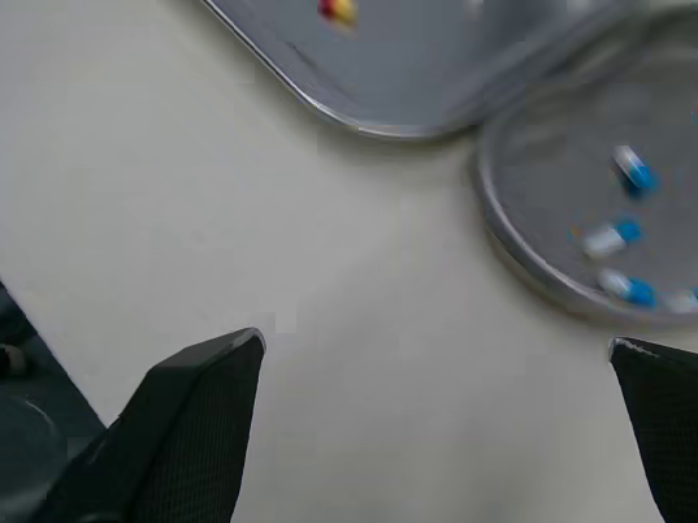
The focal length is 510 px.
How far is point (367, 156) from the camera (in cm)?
20.3
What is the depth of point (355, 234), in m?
0.191
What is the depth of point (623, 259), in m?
0.200
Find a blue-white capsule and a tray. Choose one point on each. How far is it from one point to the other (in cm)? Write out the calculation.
Blue-white capsule: at (629, 289), depth ~ 18.8 cm
Tray: at (549, 187), depth ~ 20.8 cm
Difference in the image plane ~ 4.9 cm
Depth difference = 20.8 - 18.8 = 2.0 cm
Distance = sqrt(difference in the image plane**2 + depth difference**2) = sqrt(4.9**2 + 2.0**2) = 5.3 cm
